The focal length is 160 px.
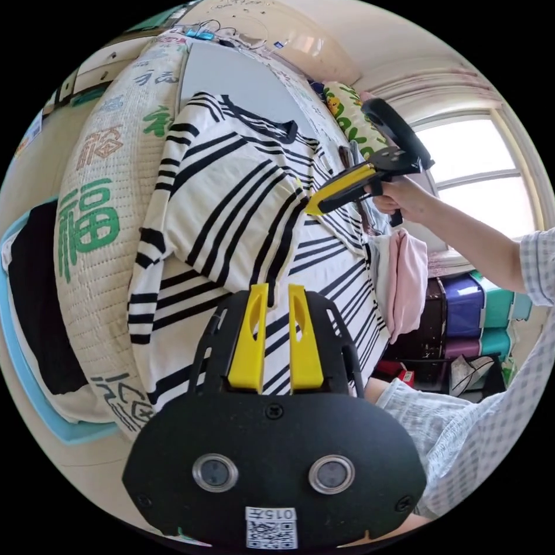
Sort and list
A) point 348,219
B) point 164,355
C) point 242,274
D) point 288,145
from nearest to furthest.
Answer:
point 164,355 → point 242,274 → point 288,145 → point 348,219

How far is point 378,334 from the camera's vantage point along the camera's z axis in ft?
1.704

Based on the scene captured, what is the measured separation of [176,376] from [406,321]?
88.6 cm

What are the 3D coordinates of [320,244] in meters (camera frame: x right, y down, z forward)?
(0.103, -0.080, 0.380)

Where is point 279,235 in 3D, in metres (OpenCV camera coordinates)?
(0.003, -0.077, 0.292)

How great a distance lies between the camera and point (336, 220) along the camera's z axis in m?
0.456

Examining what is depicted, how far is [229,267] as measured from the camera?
220mm

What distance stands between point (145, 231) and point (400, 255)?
776mm

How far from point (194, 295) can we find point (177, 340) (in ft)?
0.199

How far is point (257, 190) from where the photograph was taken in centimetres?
27.9

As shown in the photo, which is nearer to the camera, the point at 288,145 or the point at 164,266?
the point at 164,266

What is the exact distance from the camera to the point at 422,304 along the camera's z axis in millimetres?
643

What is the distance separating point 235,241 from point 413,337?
190.7 centimetres

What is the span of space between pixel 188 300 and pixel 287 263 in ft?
0.552

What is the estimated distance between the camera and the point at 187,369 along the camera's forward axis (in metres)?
0.166

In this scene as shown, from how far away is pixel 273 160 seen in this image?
325 mm

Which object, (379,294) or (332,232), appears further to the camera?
(379,294)

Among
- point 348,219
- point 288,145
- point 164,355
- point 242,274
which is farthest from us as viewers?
point 348,219

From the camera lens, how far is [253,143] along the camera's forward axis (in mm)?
294

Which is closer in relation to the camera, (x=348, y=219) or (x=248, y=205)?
(x=248, y=205)

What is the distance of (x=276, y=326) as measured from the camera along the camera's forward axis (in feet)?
0.802

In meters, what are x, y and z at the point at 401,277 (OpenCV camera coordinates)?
(0.510, -0.004, 0.562)

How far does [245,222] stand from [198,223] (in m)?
0.076
